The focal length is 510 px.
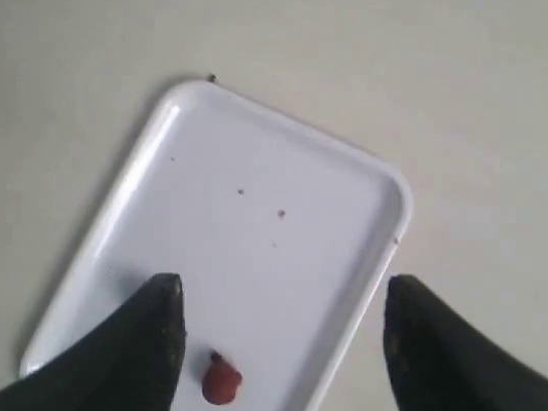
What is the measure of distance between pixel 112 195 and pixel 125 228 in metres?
0.03

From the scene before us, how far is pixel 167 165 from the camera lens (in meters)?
0.37

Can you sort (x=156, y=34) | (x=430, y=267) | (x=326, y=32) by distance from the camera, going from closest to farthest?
(x=430, y=267) → (x=326, y=32) → (x=156, y=34)

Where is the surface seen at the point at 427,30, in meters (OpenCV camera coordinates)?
(0.104, -0.119, 0.337)

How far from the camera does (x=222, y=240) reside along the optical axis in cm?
35.2

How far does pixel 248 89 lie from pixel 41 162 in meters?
0.17

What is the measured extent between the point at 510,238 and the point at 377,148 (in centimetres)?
9.9

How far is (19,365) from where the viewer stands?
38.3cm

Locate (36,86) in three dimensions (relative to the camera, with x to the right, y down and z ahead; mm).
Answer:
(-186, -94, 400)

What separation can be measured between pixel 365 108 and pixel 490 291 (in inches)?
5.52

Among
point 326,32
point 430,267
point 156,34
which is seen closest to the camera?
point 430,267

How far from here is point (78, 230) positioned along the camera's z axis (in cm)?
38.0

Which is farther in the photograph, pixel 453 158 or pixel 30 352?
pixel 30 352

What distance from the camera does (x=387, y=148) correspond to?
335 mm

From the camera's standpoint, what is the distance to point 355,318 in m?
0.33

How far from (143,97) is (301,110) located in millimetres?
121

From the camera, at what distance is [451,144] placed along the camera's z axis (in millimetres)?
326

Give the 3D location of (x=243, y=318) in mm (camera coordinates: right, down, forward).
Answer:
(-20, 75, 345)

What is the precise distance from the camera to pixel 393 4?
343 mm

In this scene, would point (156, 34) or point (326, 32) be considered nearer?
point (326, 32)

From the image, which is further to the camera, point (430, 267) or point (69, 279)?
point (69, 279)

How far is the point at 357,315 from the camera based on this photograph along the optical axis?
32.7 cm

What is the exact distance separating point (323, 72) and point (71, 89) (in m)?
0.20
